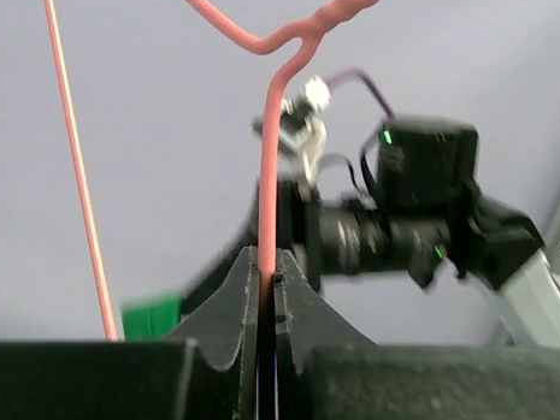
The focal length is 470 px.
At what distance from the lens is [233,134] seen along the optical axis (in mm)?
698

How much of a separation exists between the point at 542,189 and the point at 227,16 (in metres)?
0.525

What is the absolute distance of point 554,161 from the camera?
2.245ft

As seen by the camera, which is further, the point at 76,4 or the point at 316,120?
the point at 76,4

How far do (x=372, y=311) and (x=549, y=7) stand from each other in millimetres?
511

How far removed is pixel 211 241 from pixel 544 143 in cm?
51.9

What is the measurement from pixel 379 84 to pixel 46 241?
574mm

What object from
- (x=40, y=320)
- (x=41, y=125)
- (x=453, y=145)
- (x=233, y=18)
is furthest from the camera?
(x=40, y=320)

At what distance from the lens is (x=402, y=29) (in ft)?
2.104

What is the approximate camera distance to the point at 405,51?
0.648 meters

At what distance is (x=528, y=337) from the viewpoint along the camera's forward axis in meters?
0.421

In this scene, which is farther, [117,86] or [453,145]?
[117,86]

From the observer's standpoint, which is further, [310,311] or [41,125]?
[41,125]

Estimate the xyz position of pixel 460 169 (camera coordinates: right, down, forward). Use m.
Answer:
(0.135, -0.031, 0.350)

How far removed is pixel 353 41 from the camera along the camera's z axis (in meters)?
0.648

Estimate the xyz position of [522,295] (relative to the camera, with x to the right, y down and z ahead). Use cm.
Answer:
(20.4, 7.2, 39.4)

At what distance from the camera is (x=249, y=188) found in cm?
71.9

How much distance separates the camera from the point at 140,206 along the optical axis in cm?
73.3

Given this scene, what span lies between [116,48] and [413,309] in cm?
61.3

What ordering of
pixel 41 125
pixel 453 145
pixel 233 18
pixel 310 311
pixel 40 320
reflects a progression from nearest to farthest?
1. pixel 310 311
2. pixel 453 145
3. pixel 233 18
4. pixel 41 125
5. pixel 40 320

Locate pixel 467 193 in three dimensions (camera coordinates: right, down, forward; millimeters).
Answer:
(144, -13, 358)

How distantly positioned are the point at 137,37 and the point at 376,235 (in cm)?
50.1

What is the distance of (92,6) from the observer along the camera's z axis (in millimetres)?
661
